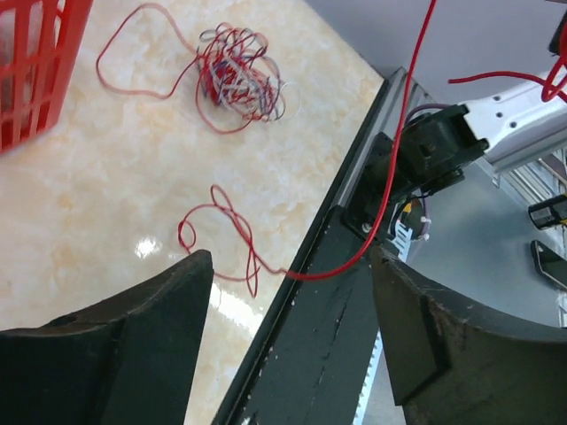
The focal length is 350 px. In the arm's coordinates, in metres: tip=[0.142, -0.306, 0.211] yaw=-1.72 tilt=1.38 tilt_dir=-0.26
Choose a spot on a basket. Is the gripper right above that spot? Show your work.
Basket: pixel (42, 31)
Spot straight below the gripper: (178, 324)
Offset right in the picture ≈ -0.130 m
Offset up in the picture ≈ 0.126 m
Picture right, in the arm's axes = (cos(yaw), sin(yaw)) = (cos(-1.72), sin(-1.72)) = (-0.149, -0.989)
Picture up, in the arm's axes = (-sin(yaw), cos(yaw)) = (0.989, -0.149)
Move = offset right × picture right + offset up × picture up = -0.130 × (-0.149, -0.989) + 0.126 × (0.989, -0.149) = (0.144, 0.110) m
New position = tip + move = (0.142, -0.306) + (0.144, 0.110) = (0.286, -0.196) m
Distance to move = √(0.144² + 0.110²) = 0.181 m
Lined up (within 0.02 m)? 0.181 ≥ 0.02, so no
